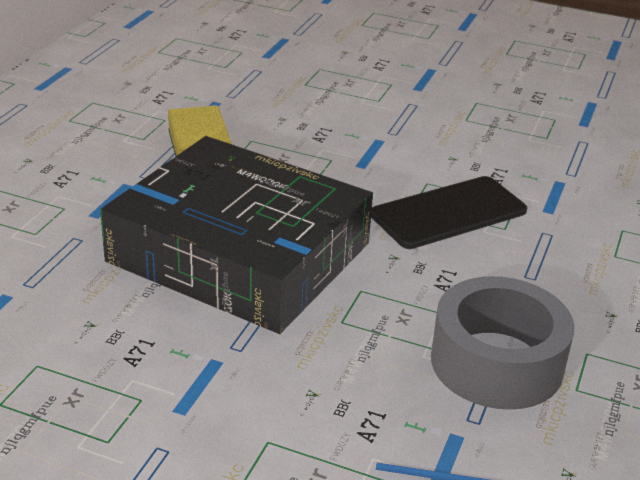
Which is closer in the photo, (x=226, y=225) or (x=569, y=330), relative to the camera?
(x=569, y=330)

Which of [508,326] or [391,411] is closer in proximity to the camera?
[391,411]

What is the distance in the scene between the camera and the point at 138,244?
0.898 metres

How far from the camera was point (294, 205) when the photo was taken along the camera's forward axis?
91.8 centimetres

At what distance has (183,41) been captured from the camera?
4.370 feet

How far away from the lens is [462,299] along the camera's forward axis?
83.4 centimetres

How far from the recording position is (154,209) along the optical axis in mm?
903

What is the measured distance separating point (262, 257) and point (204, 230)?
0.063 m

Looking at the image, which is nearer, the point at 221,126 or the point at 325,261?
the point at 325,261

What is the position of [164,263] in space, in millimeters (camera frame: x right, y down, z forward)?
(-134, 20, 893)

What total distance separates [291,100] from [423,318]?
414 millimetres

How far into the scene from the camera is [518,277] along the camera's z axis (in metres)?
0.943

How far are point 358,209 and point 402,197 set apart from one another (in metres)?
0.132

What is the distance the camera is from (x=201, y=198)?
921 millimetres

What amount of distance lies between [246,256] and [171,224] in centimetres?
7.9

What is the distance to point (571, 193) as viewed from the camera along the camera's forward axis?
3.500 feet

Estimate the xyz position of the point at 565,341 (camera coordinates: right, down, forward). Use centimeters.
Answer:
(18.9, 7.8, 79.6)
